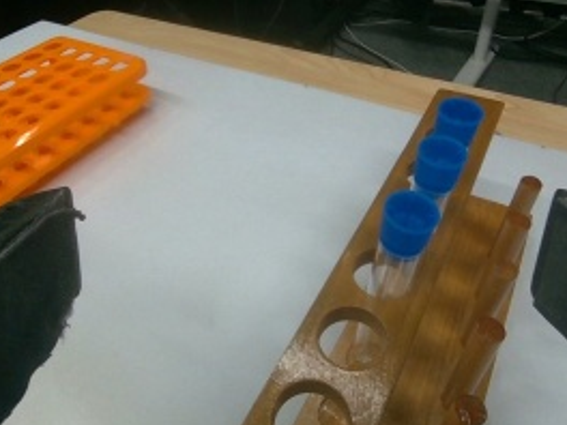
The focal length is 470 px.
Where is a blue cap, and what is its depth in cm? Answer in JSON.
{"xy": [411, 217], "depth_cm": 14.2}
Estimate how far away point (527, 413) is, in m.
0.209
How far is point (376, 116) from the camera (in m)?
0.389
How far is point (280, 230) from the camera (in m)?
0.304
